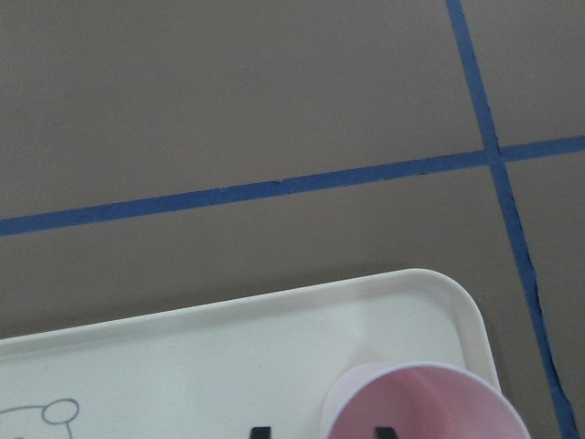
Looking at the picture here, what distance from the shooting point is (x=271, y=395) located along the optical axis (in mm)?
226

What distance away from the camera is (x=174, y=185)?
0.252m

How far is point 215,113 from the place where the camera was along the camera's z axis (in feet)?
0.859

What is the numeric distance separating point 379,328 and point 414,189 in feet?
0.277

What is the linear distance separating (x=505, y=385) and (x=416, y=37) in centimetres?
21.7

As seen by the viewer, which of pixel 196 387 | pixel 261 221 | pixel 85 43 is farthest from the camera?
pixel 85 43

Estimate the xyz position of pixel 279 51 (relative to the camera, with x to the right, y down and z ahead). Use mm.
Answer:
(-9, -109, 272)

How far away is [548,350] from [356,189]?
0.140 meters

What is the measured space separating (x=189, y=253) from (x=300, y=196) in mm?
72

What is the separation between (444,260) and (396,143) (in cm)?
7.6

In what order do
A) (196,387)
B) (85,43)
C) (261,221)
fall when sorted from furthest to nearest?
(85,43), (261,221), (196,387)

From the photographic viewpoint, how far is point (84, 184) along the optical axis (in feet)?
0.822

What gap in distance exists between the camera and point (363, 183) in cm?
25.4

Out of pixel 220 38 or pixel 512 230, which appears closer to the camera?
pixel 512 230

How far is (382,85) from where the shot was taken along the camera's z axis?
0.881 feet

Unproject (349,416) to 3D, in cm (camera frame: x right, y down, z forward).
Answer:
(3.0, 10.3, 22.4)

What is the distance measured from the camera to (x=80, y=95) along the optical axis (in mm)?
262

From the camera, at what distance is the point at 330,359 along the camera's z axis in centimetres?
23.1

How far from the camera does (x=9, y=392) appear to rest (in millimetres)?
223

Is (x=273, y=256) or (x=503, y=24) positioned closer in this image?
(x=273, y=256)

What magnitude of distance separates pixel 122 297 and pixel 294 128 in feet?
0.460

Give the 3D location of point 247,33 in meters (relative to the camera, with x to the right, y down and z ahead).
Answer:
(-0.029, -0.122, 0.274)
